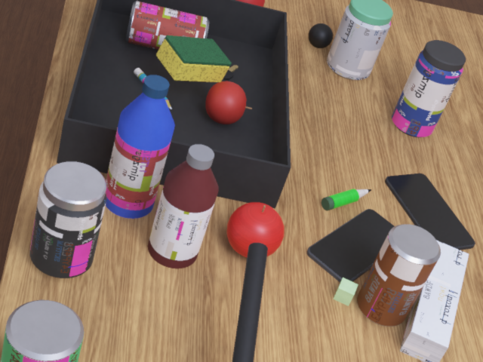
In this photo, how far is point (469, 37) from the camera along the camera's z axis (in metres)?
1.800

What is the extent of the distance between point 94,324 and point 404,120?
25.70 inches

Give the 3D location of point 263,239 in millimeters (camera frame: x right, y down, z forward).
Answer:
(27, 72, 1155)

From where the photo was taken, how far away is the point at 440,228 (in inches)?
52.25

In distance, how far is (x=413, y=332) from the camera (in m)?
1.118

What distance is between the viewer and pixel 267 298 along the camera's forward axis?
1153 millimetres

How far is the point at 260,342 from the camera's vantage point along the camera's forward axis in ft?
3.600

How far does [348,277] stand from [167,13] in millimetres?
523

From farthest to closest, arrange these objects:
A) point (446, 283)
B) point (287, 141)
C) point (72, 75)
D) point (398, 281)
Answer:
point (72, 75)
point (287, 141)
point (446, 283)
point (398, 281)

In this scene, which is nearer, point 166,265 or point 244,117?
point 166,265

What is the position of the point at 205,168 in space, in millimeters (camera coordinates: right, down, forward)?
(-41, -14, 1070)

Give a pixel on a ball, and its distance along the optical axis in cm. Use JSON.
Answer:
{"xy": [320, 35], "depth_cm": 159.7}

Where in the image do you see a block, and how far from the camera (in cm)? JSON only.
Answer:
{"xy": [346, 292], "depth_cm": 116.7}

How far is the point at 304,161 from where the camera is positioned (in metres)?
1.377

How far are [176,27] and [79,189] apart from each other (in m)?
0.494

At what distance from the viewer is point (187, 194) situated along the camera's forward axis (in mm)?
1077

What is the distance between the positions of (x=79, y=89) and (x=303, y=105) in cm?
35.4

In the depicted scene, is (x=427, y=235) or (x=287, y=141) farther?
(x=287, y=141)

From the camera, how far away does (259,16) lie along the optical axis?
154.1cm
